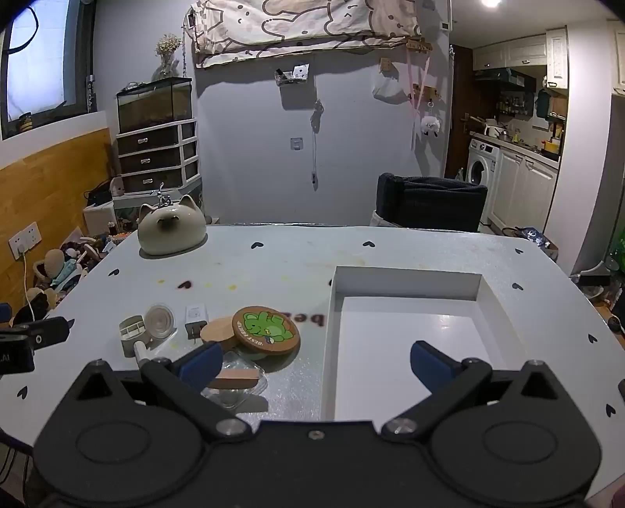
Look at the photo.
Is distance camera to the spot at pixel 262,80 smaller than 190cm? yes
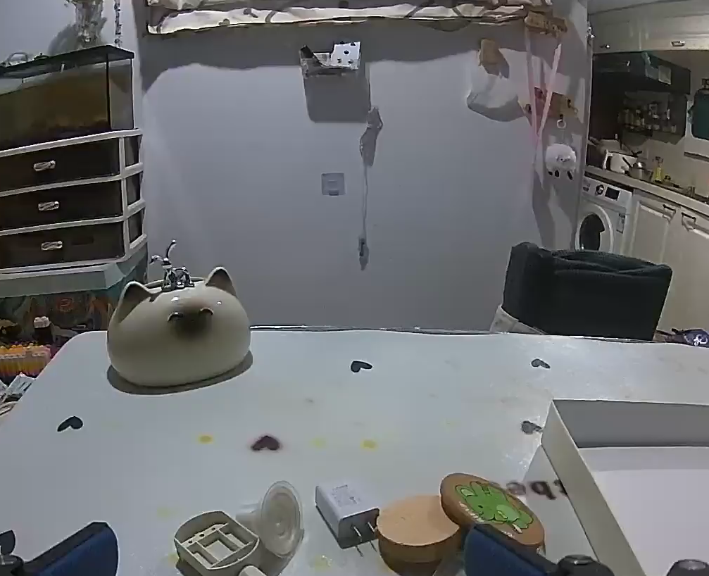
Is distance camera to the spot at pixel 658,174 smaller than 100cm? no
